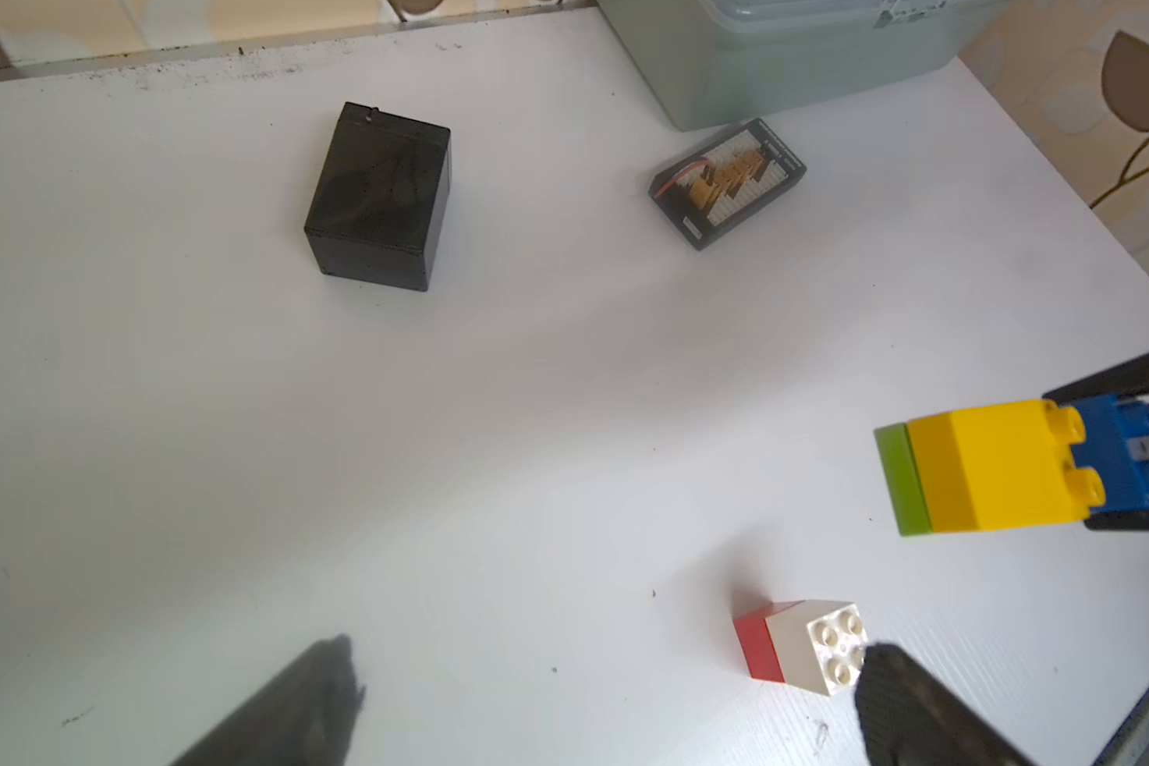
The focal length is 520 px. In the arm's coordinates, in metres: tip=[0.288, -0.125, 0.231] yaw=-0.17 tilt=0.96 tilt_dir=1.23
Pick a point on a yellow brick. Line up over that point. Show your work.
Yellow brick: at (1001, 478)
Going straight down, the gripper lands at: (515, 661)
Offset right in the image ≈ 0.114 m
Offset up in the image ≈ 0.042 m
Image right, in the arm's axes = (cos(yaw), sin(yaw)) = (cos(-0.17), sin(-0.17)) = (0.986, -0.169)
Image up, in the arm's axes = (-sin(yaw), cos(yaw)) = (0.169, 0.986)
Move = offset right * image right + offset up * image up = 0.114 * (0.986, -0.169) + 0.042 * (0.169, 0.986) = (0.120, 0.022) m
New position = tip + move = (0.288, -0.125) + (0.120, 0.022) = (0.408, -0.103) m
Length of the move = sqrt(0.120^2 + 0.022^2) = 0.122 m
Lined up to begin with (within 0.02 m)? 0.122 >= 0.02, so no
